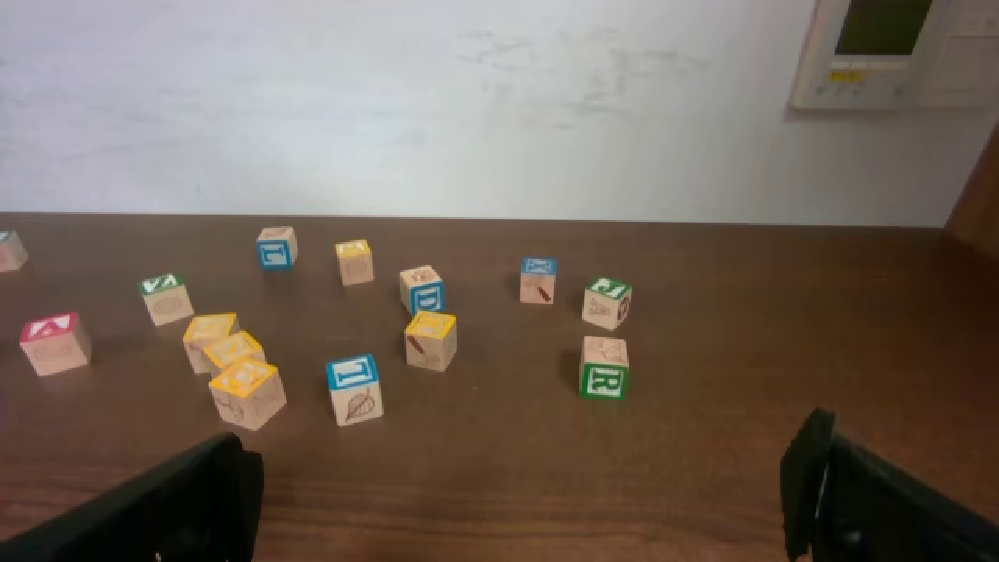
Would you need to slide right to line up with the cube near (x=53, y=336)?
no

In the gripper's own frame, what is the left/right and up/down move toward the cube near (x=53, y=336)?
The sideways and vertical offset from the gripper's axis to the cube near (x=53, y=336) is 31.6 cm left and 11.4 cm down.

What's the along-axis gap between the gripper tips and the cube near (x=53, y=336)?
The forward offset of the cube near (x=53, y=336) from the gripper's fingertips along the gripper's pointing direction is 23.4 cm.

